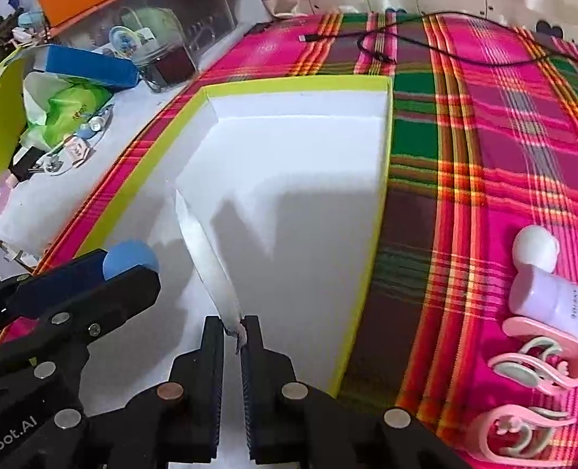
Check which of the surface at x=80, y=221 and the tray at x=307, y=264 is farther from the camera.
the surface at x=80, y=221
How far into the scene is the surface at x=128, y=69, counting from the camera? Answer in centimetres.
39.8 cm
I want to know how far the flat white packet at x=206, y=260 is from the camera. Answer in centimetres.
11.6 cm
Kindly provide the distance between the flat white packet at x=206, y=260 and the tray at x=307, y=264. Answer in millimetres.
61 mm
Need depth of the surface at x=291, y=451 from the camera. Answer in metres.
0.065 m
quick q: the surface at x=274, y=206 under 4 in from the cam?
no
